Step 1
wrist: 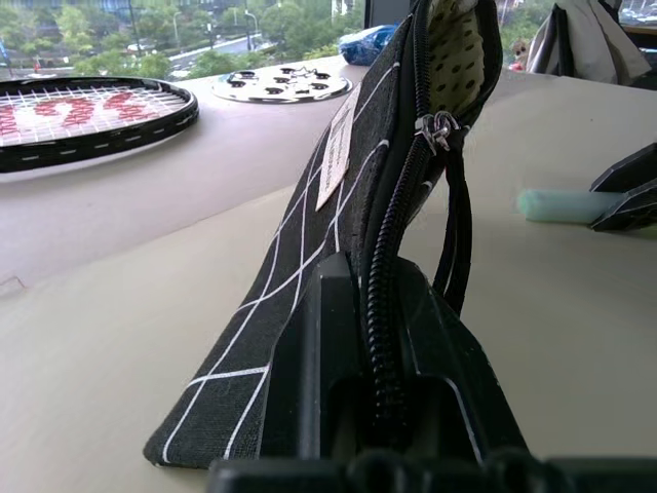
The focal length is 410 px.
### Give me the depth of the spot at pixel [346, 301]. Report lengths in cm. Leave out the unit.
7

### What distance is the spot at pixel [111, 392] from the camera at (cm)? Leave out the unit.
15

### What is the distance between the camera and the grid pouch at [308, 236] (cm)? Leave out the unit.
16

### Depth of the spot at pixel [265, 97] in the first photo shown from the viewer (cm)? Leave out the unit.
48

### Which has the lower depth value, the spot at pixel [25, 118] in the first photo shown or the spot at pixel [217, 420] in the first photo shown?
spot at pixel [217, 420] in the first photo shown

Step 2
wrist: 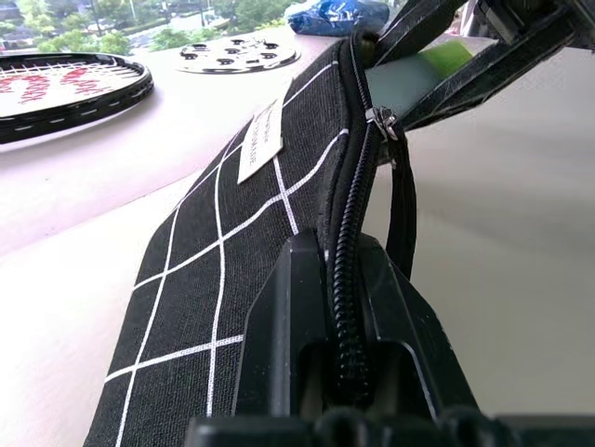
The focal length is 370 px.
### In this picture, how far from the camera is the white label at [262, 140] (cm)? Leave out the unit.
15

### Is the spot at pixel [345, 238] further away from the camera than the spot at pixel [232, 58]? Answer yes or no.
No

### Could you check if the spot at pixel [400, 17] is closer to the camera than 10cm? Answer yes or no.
No

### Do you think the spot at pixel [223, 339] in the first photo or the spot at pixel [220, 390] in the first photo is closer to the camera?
spot at pixel [220, 390] in the first photo

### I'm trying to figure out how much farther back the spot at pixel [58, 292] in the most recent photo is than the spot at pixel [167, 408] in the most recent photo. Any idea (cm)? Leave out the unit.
6

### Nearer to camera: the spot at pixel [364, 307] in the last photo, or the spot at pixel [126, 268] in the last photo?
spot at pixel [364, 307] in the last photo

